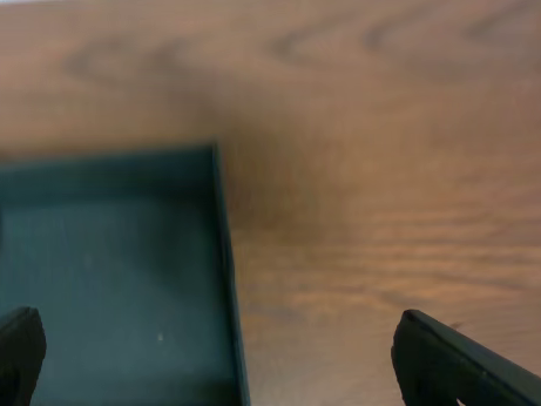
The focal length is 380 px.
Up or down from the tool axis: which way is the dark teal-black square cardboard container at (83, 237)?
Shift down.
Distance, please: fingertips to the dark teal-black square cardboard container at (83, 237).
Looks like 227 millimeters.
